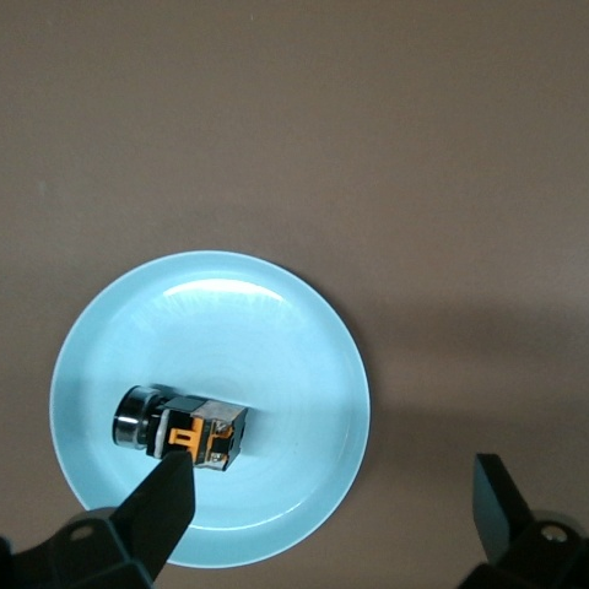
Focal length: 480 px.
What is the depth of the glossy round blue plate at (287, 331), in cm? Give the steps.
Physical size ≈ 18.5 cm
Opposite edges: (78, 320), (346, 490)
Apparent size = √((346 − 78)² + (490 − 320)²) = 317 px
Depth = focal length × physical size ÷ apparent size = 480 × 18.5 ÷ 317 = 28.0 cm
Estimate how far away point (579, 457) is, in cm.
29.6
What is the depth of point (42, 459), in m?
0.292
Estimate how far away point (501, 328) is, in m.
0.294
